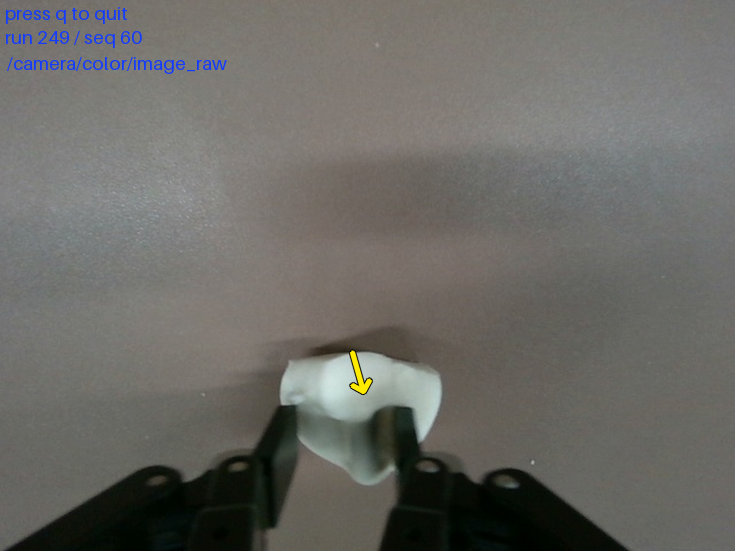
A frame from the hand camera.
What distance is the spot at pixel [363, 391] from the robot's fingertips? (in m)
Around 0.026 meters, I'd say.
